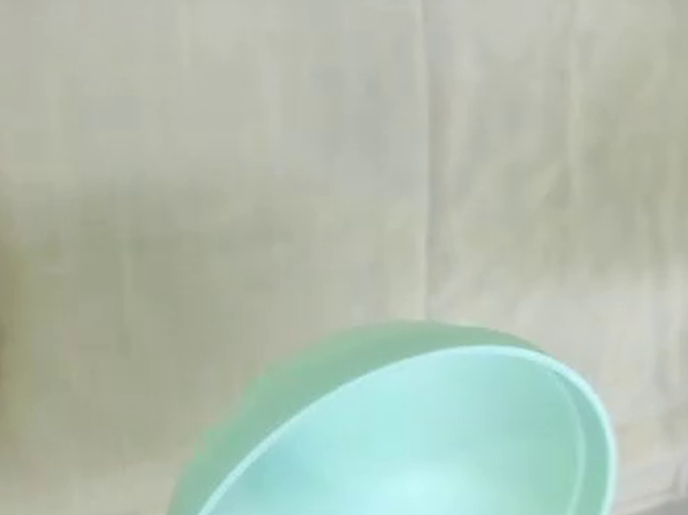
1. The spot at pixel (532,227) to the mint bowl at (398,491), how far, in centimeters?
17.9 cm
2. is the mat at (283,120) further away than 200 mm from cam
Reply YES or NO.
YES
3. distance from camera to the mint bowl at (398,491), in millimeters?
178 mm
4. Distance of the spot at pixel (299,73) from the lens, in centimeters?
27.1 cm
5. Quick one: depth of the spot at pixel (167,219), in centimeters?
26.6 cm
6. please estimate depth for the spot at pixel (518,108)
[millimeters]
308 mm
